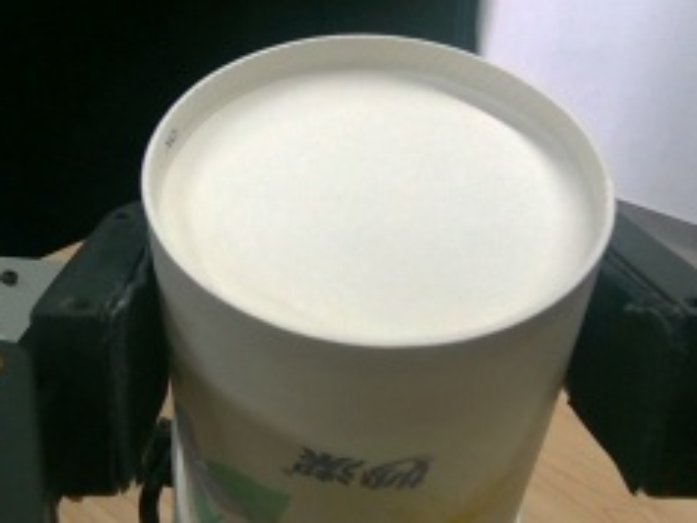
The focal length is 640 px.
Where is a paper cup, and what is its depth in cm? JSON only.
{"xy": [379, 190], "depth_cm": 7.9}
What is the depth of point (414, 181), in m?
0.080
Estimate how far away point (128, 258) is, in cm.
7.8
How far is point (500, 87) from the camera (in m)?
0.089
